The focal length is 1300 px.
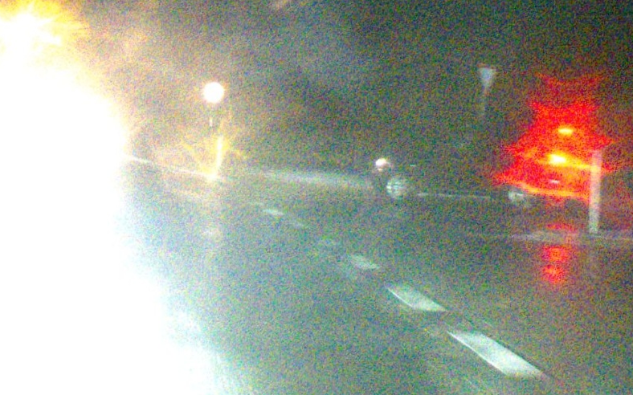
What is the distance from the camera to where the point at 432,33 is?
102 feet

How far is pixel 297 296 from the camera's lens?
39.3ft

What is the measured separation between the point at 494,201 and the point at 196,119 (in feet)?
56.2

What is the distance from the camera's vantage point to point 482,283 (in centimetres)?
1309

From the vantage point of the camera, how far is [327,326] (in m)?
10.3

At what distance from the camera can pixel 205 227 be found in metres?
44.9

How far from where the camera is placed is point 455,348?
9288mm

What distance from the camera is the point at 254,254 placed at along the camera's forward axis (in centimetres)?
4497

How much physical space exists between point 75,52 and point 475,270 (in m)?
58.4

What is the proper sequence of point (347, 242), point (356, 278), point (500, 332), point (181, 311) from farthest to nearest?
point (347, 242), point (356, 278), point (181, 311), point (500, 332)

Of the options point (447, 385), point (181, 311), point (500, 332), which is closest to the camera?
point (447, 385)

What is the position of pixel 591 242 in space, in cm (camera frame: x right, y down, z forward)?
(393, 60, 1894)

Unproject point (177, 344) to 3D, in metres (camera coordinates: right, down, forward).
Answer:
(-1.00, 1.00, 9.30)

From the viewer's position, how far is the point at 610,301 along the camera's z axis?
1235 centimetres

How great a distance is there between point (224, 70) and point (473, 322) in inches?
1364

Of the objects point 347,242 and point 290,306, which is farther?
point 347,242

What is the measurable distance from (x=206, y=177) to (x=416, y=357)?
3609 cm

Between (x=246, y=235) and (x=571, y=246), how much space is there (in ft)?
87.1

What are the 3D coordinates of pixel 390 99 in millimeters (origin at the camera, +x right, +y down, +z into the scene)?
(3283, -4141, 57750)

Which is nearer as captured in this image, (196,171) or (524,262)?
(524,262)

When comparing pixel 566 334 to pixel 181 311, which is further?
pixel 181 311

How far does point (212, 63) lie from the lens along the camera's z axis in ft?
147

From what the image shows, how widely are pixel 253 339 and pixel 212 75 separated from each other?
35366mm
